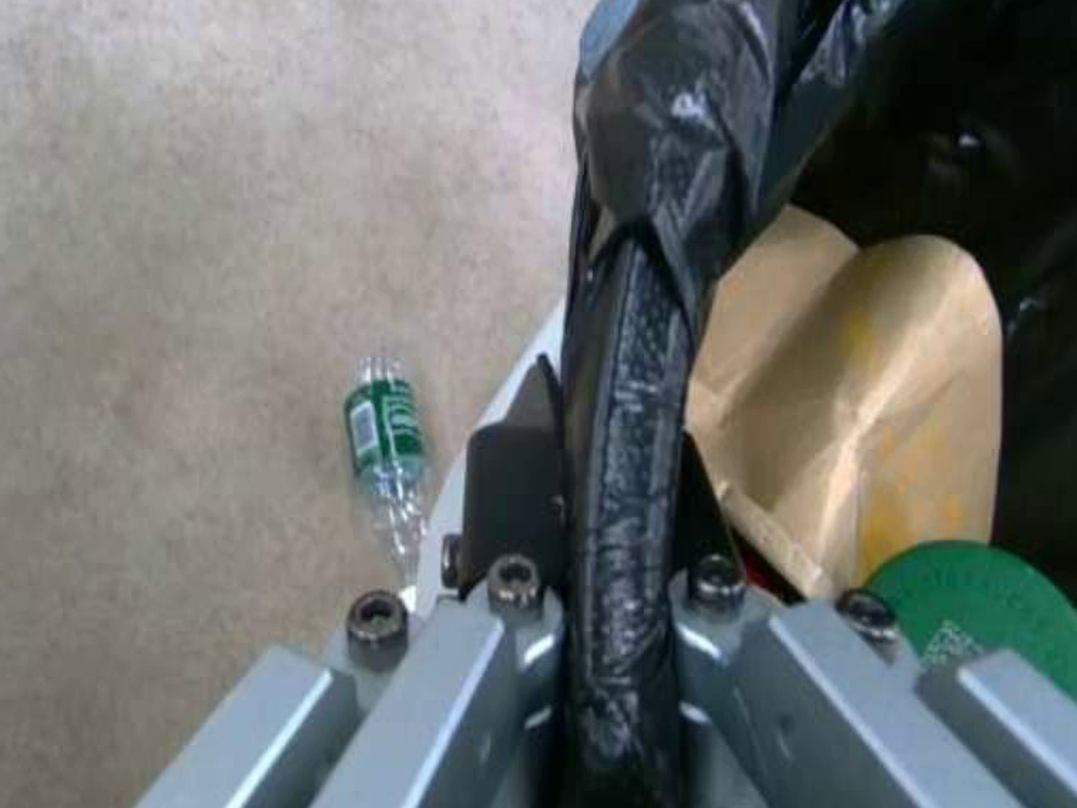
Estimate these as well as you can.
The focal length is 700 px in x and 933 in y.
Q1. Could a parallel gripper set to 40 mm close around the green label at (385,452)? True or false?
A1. false

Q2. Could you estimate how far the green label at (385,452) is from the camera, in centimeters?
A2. 55.9 cm

